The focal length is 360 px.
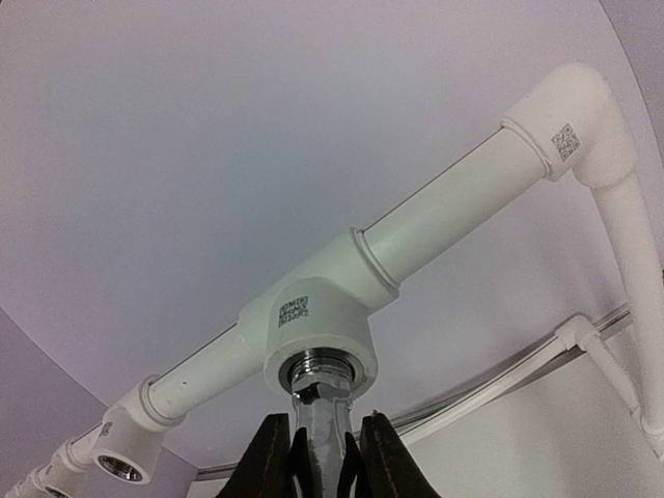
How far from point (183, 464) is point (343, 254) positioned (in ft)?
3.314

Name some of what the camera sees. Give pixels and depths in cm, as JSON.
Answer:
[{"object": "small shiny silver faucet", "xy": [327, 408], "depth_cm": 9.0}]

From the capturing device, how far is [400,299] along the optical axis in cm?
43.8

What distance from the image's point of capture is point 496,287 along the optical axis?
41.0 cm

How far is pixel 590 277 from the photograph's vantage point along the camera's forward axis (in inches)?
14.97

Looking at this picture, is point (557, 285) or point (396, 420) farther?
point (396, 420)

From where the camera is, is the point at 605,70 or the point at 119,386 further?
the point at 119,386

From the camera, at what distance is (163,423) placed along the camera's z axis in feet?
0.573

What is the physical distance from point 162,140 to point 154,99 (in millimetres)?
50

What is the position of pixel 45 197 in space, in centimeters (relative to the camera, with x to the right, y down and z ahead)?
(-43.9, -8.2, 44.0)

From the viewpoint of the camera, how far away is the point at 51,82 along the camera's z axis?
13.64 inches

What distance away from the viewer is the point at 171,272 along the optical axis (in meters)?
0.467

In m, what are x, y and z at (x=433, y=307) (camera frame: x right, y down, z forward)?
(0.138, 0.074, 0.437)

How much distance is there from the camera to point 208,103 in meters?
0.344

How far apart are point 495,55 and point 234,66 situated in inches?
10.06

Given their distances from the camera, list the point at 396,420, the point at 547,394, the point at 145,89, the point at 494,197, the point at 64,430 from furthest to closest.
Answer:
1. the point at 64,430
2. the point at 396,420
3. the point at 547,394
4. the point at 145,89
5. the point at 494,197

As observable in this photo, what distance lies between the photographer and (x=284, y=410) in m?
0.596

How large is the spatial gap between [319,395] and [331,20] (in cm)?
31.9
